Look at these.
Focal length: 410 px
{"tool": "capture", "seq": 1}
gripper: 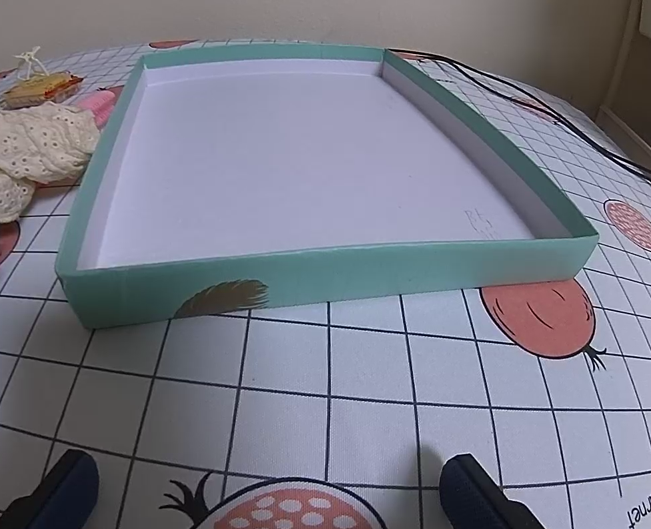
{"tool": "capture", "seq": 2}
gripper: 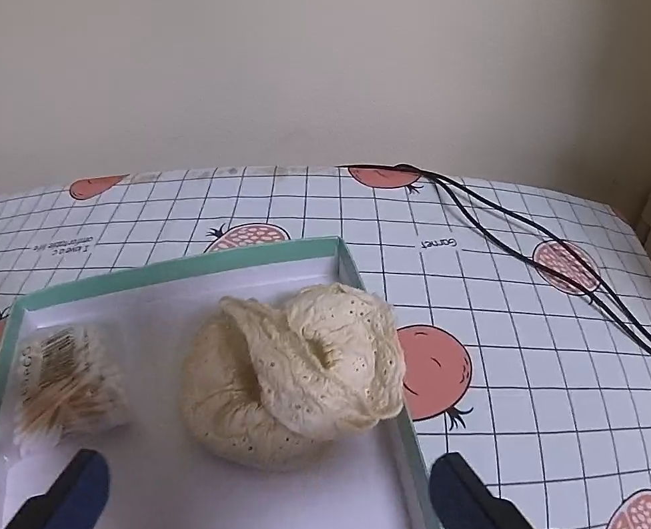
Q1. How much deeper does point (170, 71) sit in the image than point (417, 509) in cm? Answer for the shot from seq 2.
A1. roughly 21.7 cm

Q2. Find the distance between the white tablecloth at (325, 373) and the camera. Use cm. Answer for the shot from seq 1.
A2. roughly 13.4 cm

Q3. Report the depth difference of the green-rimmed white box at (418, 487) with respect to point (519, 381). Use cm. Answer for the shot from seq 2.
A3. roughly -6.5 cm

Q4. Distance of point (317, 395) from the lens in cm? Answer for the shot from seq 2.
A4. roughly 16.5 cm

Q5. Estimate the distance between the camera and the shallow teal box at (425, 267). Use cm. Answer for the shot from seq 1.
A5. roughly 15.6 cm

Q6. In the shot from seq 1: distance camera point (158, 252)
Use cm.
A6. roughly 16.6 cm

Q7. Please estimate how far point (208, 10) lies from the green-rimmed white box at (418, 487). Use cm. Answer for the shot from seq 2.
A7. roughly 41.6 cm

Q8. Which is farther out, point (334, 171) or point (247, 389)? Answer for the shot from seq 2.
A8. point (334, 171)

